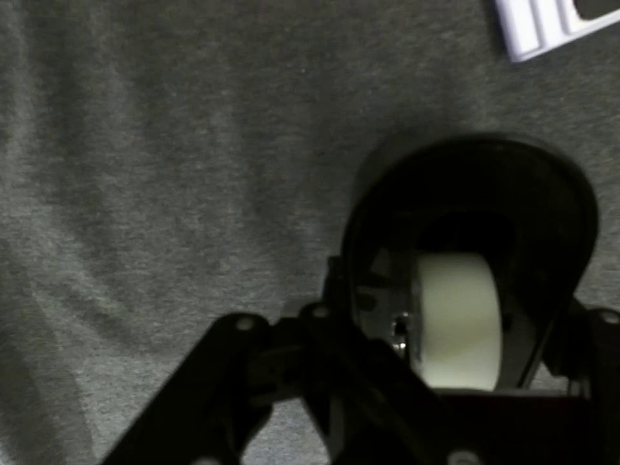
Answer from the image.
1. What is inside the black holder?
A roll of whitish tape
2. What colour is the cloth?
Dark grey
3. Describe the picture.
A black tape dispenser holding a pale roll sits on wrinkled grey fabric, with black gripper parts at the bottom and part of a white object in the top right corner.
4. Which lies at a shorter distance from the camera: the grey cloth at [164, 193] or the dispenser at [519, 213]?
The dispenser
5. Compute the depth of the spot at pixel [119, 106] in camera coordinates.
18.8 cm
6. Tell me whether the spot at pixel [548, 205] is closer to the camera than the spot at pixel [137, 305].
Yes
